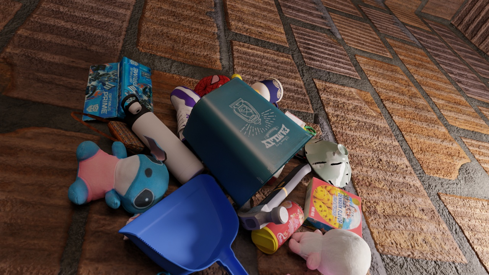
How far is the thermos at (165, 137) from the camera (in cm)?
81.2
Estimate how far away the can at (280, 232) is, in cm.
78.5
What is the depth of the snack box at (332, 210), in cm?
89.5
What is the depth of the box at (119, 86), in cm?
94.7
